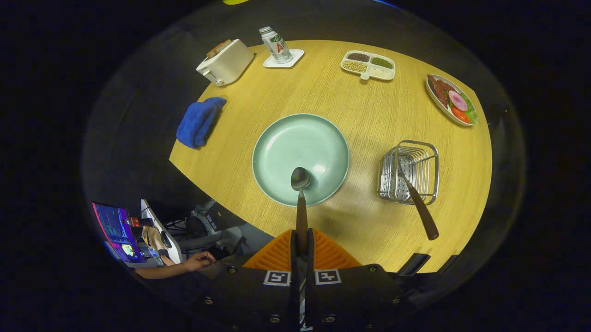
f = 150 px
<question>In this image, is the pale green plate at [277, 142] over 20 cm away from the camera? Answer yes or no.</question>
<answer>Yes</answer>
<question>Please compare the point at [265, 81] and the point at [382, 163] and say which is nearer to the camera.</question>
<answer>point at [382, 163]</answer>
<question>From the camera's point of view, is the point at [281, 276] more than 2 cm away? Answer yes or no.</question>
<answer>Yes</answer>
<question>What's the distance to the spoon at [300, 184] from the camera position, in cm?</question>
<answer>26</answer>
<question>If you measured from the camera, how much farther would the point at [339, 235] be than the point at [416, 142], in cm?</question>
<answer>10</answer>
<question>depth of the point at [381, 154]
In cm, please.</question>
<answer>28</answer>
